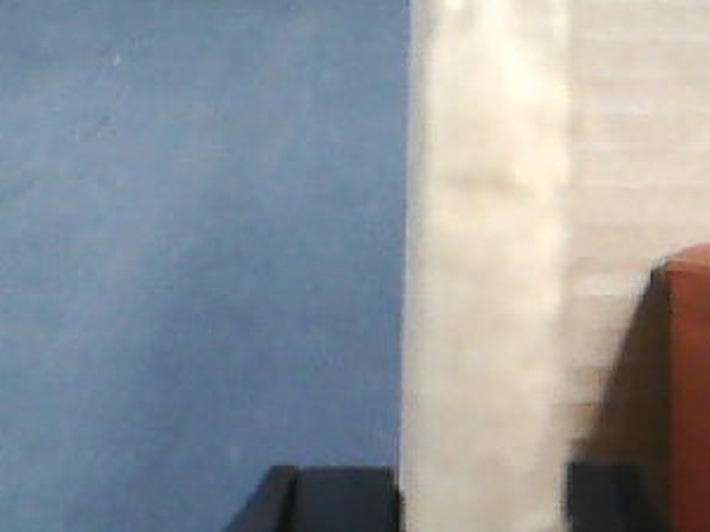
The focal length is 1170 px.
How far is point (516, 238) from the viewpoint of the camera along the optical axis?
85 millimetres

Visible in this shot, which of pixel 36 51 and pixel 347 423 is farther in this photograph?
pixel 36 51

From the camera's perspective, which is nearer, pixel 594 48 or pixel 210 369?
pixel 594 48

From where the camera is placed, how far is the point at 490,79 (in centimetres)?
8.4

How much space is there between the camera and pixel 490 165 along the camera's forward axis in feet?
0.279

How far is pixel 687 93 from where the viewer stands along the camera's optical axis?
25.3 centimetres

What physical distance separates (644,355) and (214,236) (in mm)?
447

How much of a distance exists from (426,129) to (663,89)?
0.597ft

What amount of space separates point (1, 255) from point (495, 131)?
23.61 inches

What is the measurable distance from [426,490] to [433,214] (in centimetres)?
2.0

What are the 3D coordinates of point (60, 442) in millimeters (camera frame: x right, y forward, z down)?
(-137, 565, 82)

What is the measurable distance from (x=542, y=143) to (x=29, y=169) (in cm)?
65.3

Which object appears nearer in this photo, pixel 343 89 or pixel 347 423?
pixel 347 423

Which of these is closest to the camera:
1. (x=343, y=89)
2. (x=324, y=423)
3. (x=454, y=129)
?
(x=454, y=129)

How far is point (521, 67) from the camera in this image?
0.275ft

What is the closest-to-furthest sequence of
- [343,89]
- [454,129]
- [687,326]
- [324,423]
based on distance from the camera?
1. [454,129]
2. [687,326]
3. [324,423]
4. [343,89]

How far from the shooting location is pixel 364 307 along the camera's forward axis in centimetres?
63.5

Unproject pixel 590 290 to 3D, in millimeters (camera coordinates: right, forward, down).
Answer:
(50, 249, 5)

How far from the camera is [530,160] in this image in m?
0.085

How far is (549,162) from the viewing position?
0.279 feet

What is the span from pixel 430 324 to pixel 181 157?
2.115 ft

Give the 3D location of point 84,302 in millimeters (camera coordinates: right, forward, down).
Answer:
(-141, 628, 19)

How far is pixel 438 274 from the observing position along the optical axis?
86 millimetres
